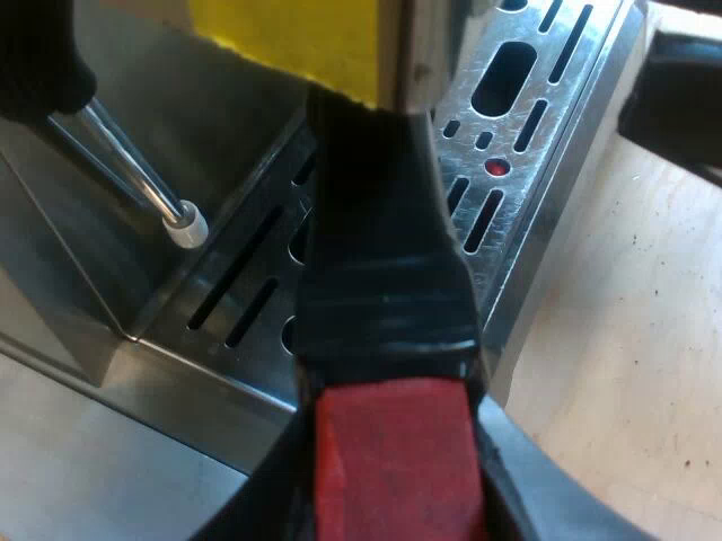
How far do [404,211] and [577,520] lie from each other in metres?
0.049

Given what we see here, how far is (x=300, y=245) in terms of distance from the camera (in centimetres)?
27.6

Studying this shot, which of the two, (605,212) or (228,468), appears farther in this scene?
(605,212)

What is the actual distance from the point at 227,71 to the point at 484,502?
20.6 cm

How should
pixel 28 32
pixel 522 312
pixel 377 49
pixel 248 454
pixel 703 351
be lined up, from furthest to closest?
pixel 703 351 → pixel 522 312 → pixel 248 454 → pixel 28 32 → pixel 377 49

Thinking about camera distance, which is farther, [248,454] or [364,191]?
[248,454]

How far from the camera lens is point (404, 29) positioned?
0.073 m

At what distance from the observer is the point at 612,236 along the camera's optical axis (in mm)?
355

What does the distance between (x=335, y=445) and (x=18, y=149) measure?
135 mm

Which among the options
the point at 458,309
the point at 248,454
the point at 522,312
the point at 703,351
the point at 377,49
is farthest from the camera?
the point at 703,351

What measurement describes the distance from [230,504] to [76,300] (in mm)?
164

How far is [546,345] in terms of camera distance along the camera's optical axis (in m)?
0.318

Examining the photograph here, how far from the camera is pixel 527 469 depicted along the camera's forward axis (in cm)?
8.6

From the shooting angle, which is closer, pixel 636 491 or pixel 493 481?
pixel 493 481

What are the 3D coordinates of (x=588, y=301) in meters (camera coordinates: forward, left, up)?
(0.332, -0.106, -0.007)

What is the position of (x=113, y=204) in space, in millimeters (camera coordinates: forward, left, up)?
(219, 82, 27)

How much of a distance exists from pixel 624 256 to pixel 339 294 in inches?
11.22

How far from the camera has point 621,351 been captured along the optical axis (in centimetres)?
31.8

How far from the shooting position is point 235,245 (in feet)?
0.904

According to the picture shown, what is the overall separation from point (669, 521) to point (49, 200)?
255 mm

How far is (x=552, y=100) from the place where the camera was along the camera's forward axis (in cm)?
32.6

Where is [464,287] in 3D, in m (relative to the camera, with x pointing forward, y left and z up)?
(0.097, -0.013, 0.000)

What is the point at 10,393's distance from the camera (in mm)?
247
